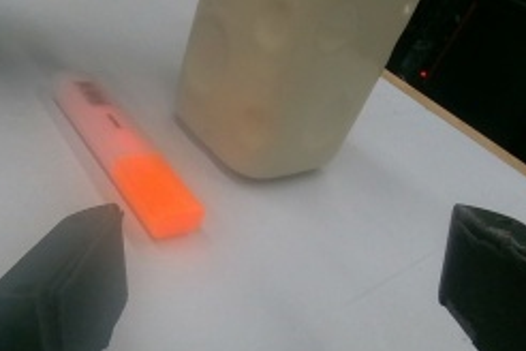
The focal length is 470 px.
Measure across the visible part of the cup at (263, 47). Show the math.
Actual size ≈ 9.7 cm
Opposite edges: (194, 13), (367, 99)
Size in pixels = sqrt((367 - 194)^2 + (99 - 13)^2) = 193 px
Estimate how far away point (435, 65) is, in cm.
187.3
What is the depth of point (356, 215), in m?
0.257
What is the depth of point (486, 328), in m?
0.086
